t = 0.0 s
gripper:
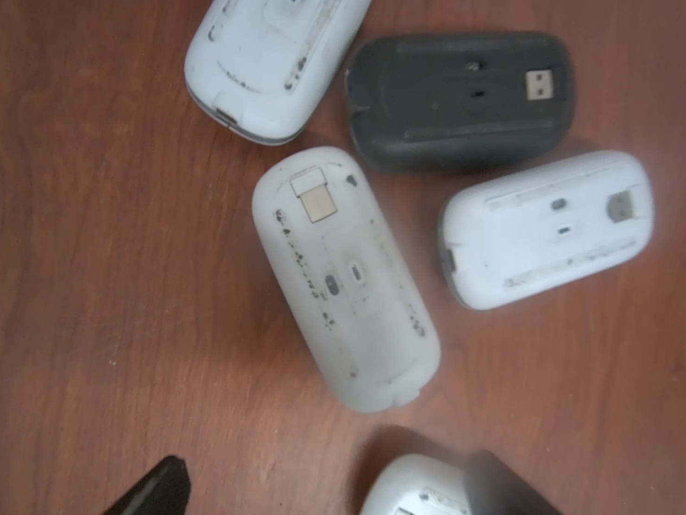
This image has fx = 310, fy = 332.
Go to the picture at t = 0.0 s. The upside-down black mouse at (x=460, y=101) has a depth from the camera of 13.5cm.
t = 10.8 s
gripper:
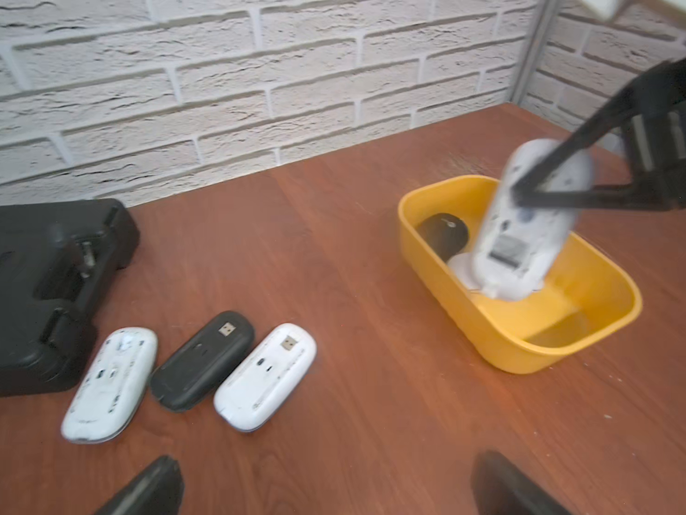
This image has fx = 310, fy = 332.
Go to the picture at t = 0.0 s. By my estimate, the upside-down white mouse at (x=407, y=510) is 13.7cm from the camera.
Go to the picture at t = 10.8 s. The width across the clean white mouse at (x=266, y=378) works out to 5.4cm.
